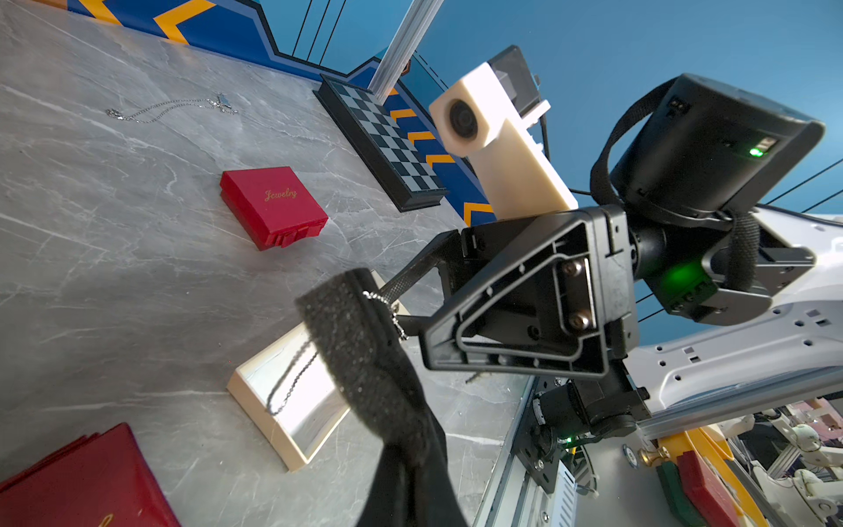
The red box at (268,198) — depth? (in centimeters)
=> 33.0cm.
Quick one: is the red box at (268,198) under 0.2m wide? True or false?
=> True.
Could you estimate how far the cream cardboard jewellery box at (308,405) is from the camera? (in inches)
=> 10.6in.
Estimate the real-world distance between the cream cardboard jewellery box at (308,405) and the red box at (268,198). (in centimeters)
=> 20.8cm.
